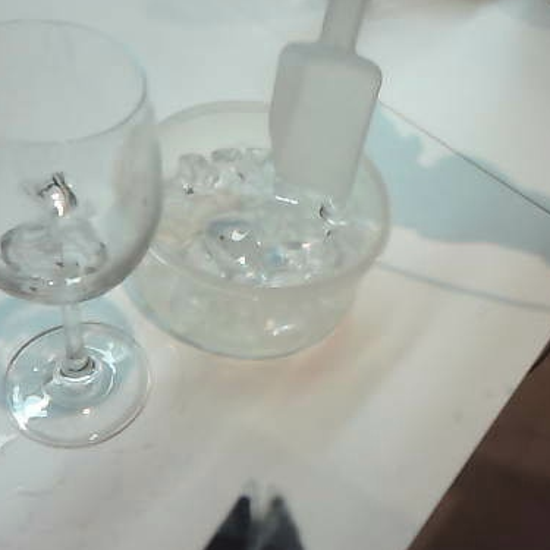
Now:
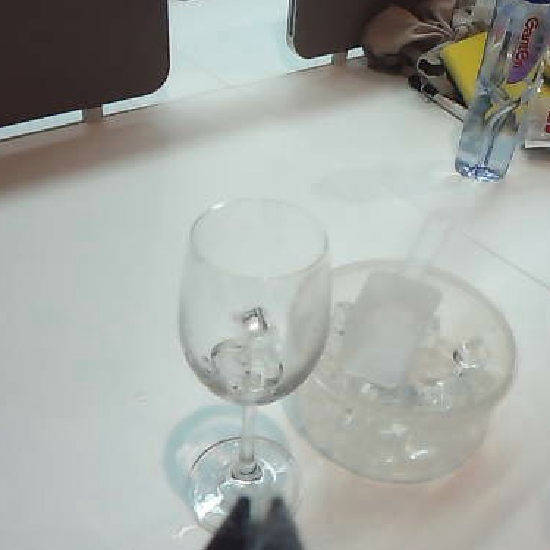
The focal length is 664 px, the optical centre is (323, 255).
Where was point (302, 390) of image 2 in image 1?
[142, 267]
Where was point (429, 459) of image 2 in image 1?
[296, 330]
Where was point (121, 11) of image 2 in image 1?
out of view
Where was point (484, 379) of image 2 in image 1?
[355, 236]
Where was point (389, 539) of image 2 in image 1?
[254, 422]
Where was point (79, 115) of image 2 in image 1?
out of view
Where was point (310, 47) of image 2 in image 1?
out of view
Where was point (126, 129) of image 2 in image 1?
out of view
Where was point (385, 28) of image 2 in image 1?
out of view
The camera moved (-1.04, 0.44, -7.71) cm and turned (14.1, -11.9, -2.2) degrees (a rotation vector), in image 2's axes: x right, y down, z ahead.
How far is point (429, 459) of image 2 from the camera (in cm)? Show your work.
Match in image 1: (296, 330)
Lens distortion: small
Without the rotation = (296, 330) rotated by (-14.1, 11.9, 2.2) degrees = (432, 508)
Parallax in y = 508 − 459 = 49 px
Pixels from centre = 508 − 255 = 253 px
Depth = (focal length × move down − pixels from centre × move ahead) / parallax = (664 × 0.44 − 253 × (-7.71)) / 49 = (292.16 − (-1950.63)) / 49 = 2242.79 / 49 = 45.8 cm
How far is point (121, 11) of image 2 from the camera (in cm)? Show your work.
Match in image 1: out of view, so can't triangulate
Depth by eye ≈ 73.1 cm
